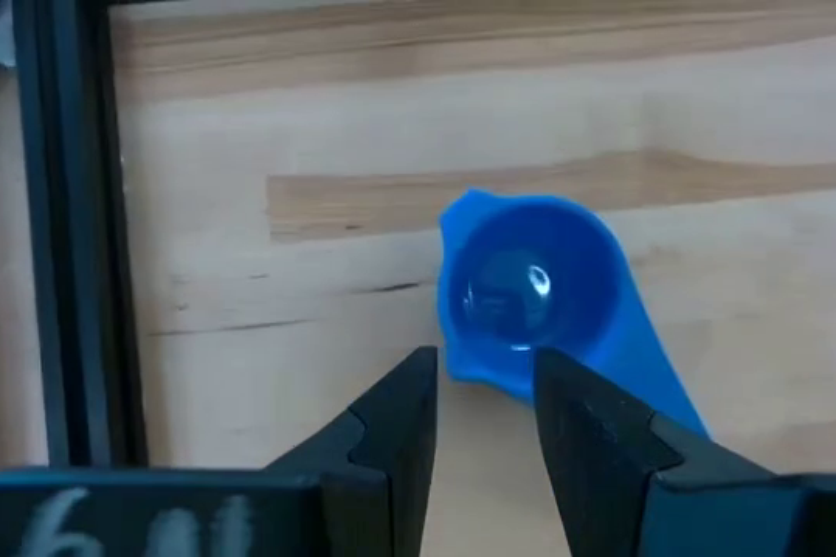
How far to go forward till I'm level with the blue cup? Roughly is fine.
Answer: Around 3 in to go.
